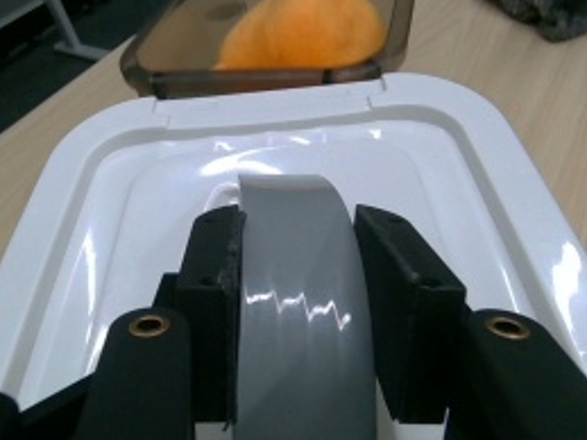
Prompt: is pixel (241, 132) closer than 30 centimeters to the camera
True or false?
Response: True.

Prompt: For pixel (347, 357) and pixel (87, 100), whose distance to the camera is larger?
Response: Pixel (87, 100).

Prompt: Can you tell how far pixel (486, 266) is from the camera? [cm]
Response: 12.9 centimeters.

